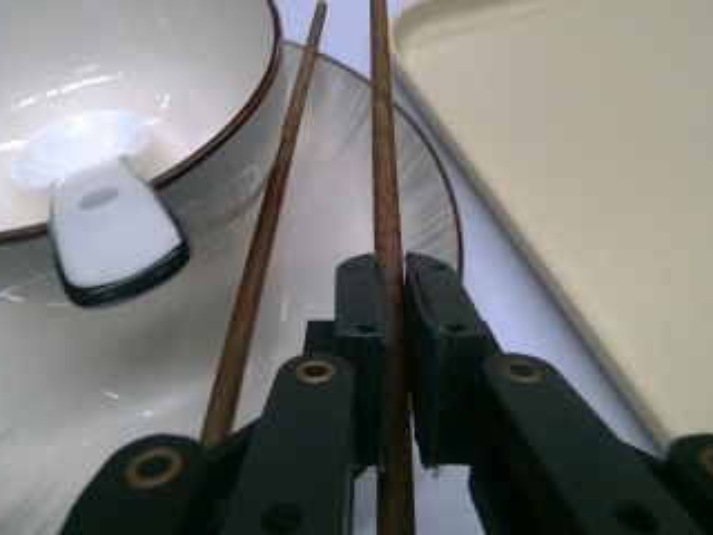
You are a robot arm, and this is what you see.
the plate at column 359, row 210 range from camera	172 millimeters
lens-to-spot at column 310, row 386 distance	68 millimeters
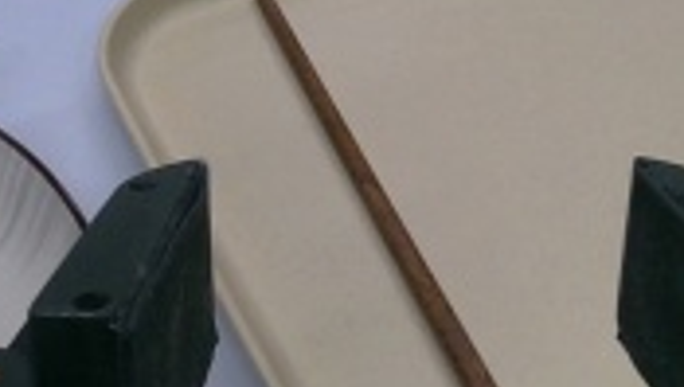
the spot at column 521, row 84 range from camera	252 millimeters
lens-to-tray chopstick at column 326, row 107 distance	238 millimeters
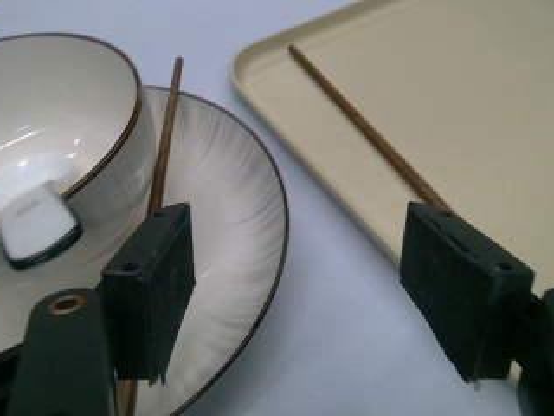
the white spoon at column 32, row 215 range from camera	90 millimeters
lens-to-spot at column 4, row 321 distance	156 millimeters
